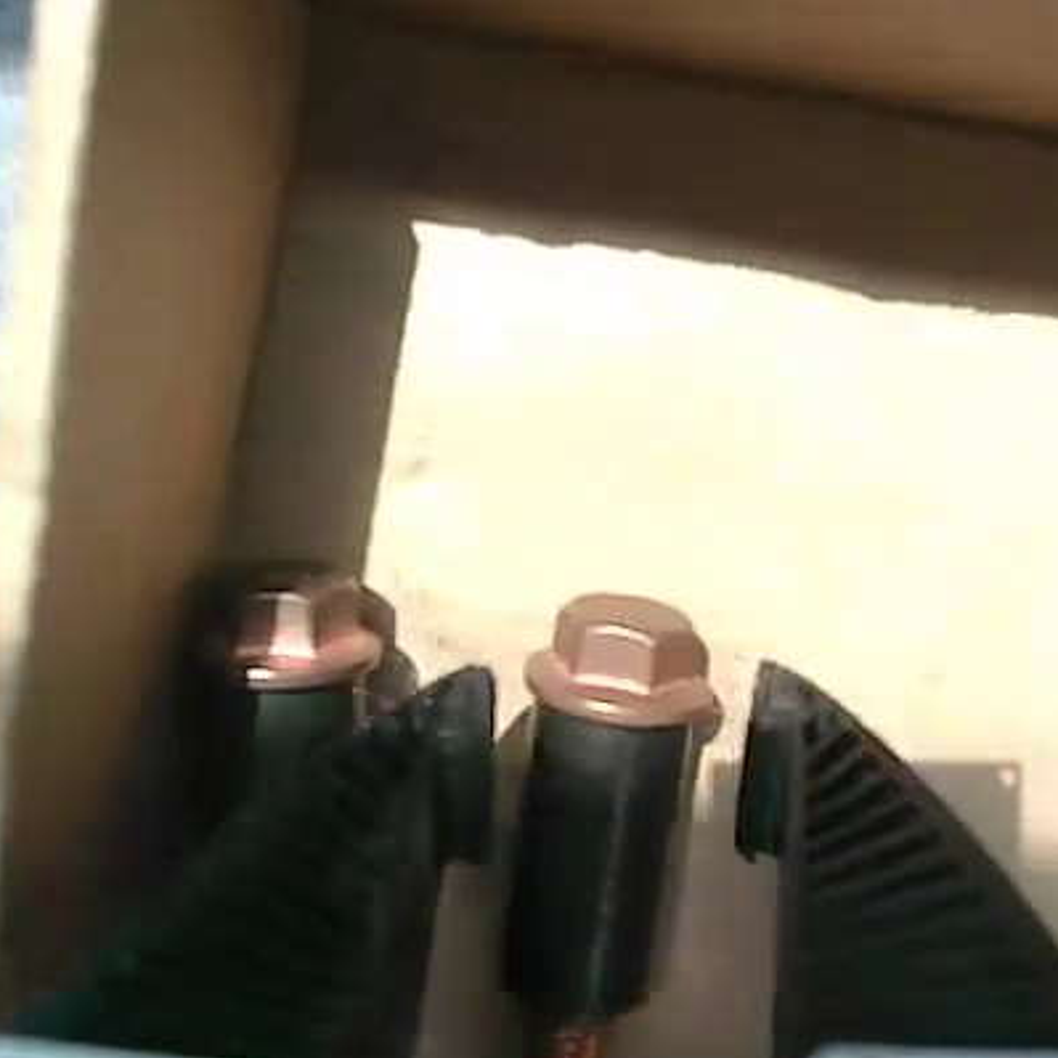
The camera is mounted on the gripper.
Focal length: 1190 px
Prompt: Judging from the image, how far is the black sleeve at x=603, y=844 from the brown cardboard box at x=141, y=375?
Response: 0.061 meters

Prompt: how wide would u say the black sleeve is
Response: 0.015 meters

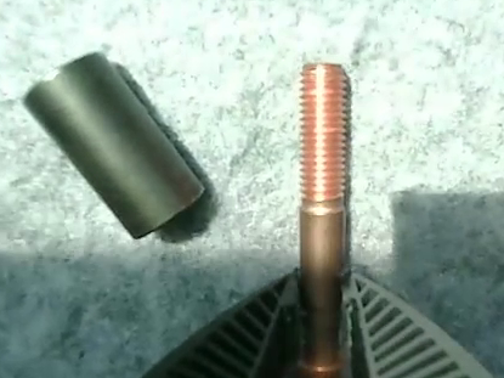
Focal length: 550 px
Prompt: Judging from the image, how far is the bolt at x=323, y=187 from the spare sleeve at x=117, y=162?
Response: 0.042 meters

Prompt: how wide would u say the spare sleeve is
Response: 0.018 meters

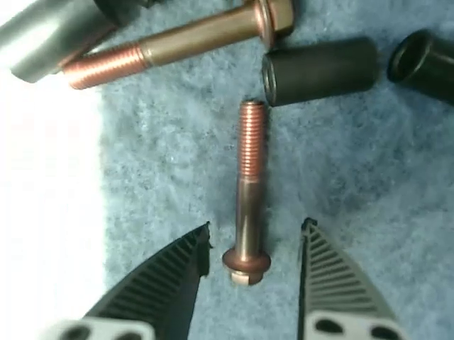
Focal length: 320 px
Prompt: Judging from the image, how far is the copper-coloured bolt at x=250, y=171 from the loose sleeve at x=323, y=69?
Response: 0.045 meters

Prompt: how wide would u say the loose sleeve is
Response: 0.017 meters

